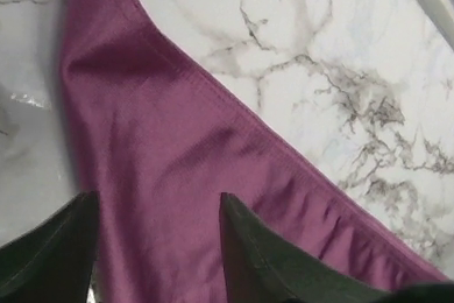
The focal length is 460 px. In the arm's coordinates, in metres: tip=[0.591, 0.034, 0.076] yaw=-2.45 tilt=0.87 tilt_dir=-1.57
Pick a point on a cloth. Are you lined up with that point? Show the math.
Cloth: pixel (163, 140)
Going straight down, the gripper lands at: (93, 170)
Gap right in the image ≈ 0.035 m
Gap up in the image ≈ 0.008 m
Image right, in the arm's axes = (cos(yaw), sin(yaw)) = (cos(-2.45), sin(-2.45)) = (-0.770, -0.638)
Image up, in the arm's axes = (-sin(yaw), cos(yaw)) = (0.638, -0.770)
Move = gap right × image right + gap up × image up = 0.035 × (-0.770, -0.638) + 0.008 × (0.638, -0.770) = (-0.022, -0.028) m
New position = tip + move = (0.591, 0.034) + (-0.022, -0.028) = (0.569, 0.006) m
Length of the move = √((-0.022)² + (-0.028)²) = 0.036 m
Lined up (within 0.02 m)? 0.036 ≥ 0.02, so no
